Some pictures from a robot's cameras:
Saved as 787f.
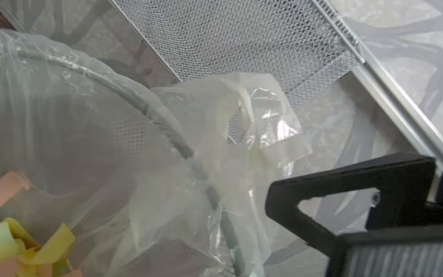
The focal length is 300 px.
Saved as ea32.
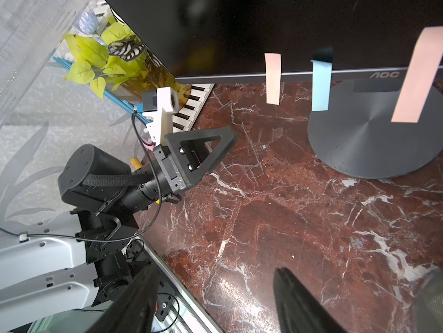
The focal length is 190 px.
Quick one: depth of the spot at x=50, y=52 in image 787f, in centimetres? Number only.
16.2
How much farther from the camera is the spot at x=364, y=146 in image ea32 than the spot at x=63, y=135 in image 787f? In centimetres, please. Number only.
12.9
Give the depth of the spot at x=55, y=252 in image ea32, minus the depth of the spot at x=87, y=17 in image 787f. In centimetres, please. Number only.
-30.0
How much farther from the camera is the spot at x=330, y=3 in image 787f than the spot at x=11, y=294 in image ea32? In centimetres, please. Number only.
18.0
